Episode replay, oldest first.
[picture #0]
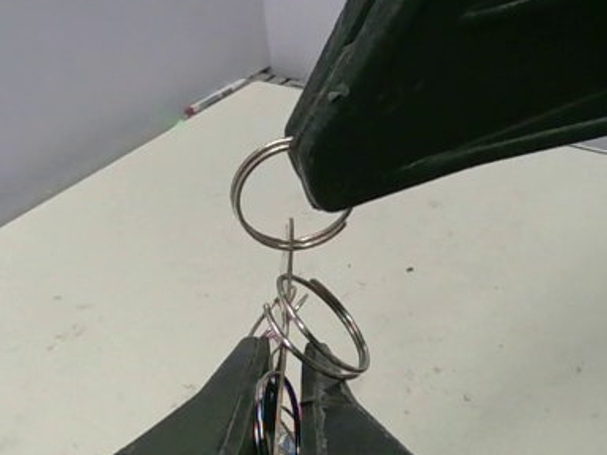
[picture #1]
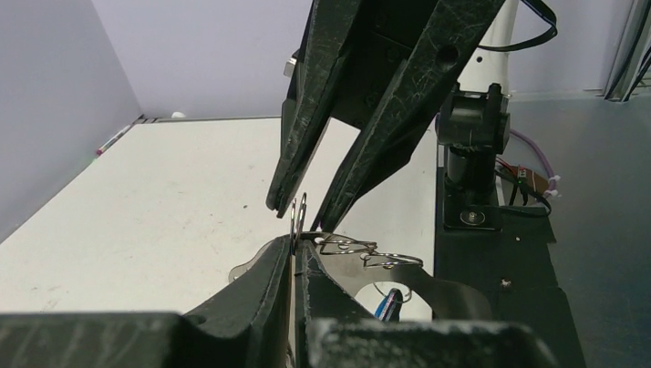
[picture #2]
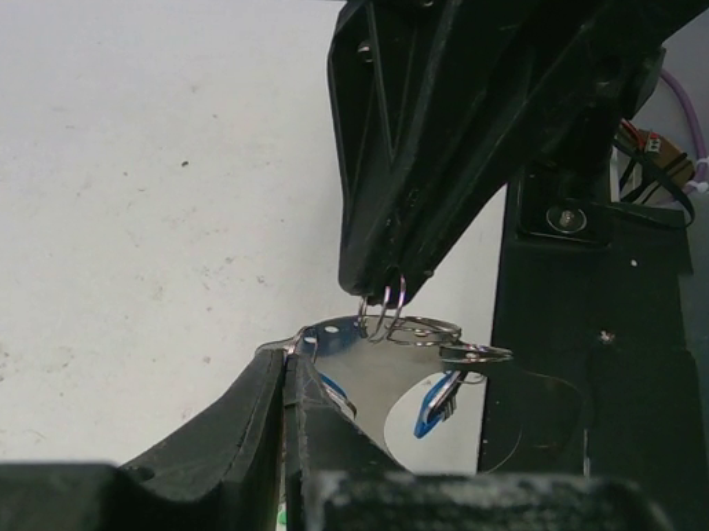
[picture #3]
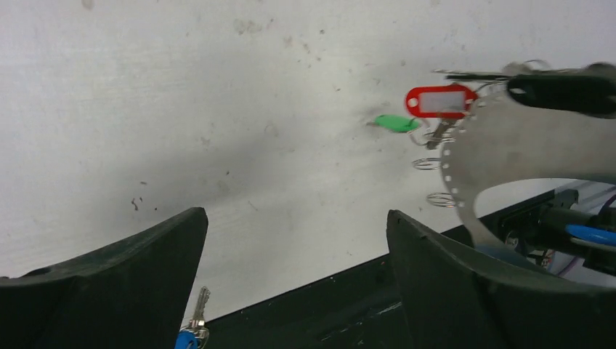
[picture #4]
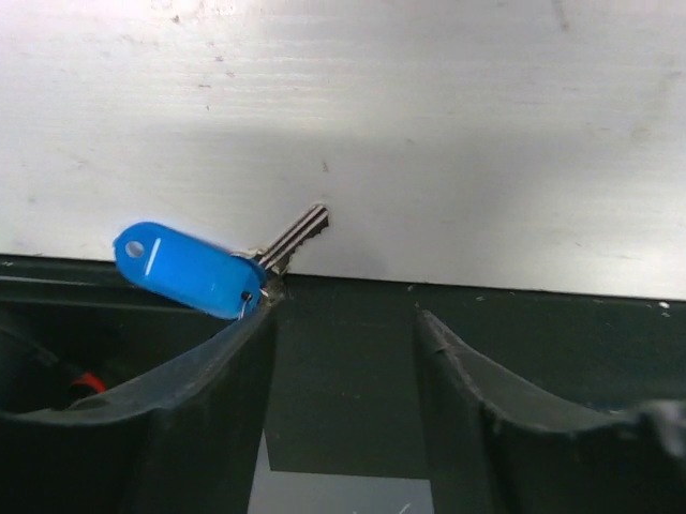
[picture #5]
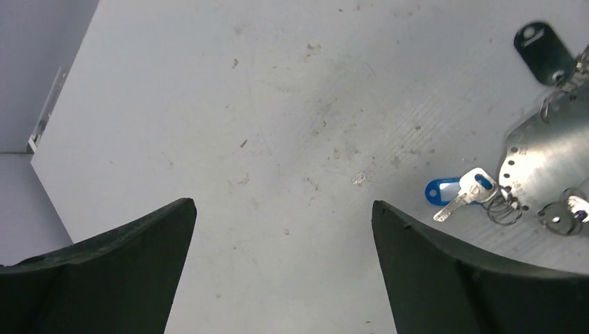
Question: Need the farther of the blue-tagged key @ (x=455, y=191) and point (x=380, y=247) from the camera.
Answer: the blue-tagged key @ (x=455, y=191)

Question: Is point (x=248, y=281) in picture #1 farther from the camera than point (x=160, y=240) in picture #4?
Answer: no

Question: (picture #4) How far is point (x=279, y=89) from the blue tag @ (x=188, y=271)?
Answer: 2.7 inches

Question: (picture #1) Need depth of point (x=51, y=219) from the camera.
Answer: 26.6 inches

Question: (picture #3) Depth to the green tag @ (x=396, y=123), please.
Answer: 11.7 inches

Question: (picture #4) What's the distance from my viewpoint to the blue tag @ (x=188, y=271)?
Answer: 6.1 inches

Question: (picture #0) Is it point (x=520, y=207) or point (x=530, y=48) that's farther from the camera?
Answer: point (x=520, y=207)

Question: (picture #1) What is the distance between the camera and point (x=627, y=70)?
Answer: 27.0 inches

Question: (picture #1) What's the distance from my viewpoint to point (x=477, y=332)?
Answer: 1.3 inches

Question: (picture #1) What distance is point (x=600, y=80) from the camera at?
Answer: 28.9 inches

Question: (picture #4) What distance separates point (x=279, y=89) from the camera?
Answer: 4.8 inches

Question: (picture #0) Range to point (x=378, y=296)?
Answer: 23.4 inches

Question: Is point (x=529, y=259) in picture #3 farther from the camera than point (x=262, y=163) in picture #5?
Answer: yes

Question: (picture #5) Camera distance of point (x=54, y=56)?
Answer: 20.8 inches

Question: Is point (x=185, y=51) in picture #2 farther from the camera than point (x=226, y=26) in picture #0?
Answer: no

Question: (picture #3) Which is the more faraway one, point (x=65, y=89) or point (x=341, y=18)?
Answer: point (x=341, y=18)

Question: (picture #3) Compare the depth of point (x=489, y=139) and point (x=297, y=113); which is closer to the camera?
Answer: point (x=489, y=139)

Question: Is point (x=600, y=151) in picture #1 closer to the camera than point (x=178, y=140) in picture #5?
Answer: no

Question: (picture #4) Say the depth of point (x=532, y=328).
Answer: 6.6 inches

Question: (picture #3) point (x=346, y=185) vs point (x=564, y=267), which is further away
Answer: point (x=564, y=267)

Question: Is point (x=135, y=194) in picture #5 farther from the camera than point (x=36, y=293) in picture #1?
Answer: no

